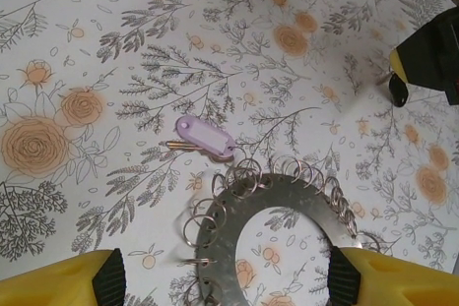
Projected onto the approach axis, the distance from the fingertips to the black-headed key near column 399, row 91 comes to 31.3 cm.
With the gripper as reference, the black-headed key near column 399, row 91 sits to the right.
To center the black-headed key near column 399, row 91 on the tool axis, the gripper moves 18.8 cm right and 7.4 cm down.
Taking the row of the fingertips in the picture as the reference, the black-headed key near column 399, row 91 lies above it.
